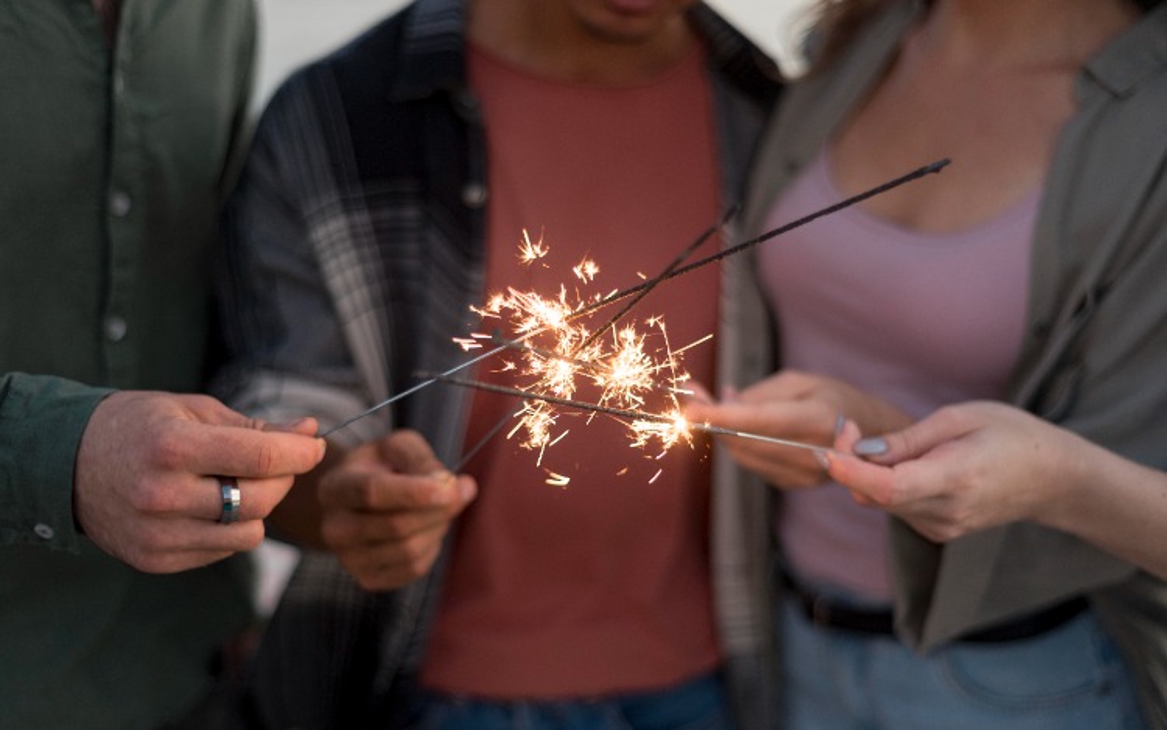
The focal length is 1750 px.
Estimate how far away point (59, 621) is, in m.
1.234
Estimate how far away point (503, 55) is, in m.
1.401
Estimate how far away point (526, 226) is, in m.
1.344
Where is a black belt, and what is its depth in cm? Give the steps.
Position in the image: (886, 620)
Edge pixels: (799, 604), (1082, 610)
Size in pixels = sqrt((1082 - 799)**2 + (610 - 604)**2) = 283 px
True size ~ 22.0 cm
Depth = focal length * true size / size in pixels = 1750 * 22.0 / 283 = 136.0 cm
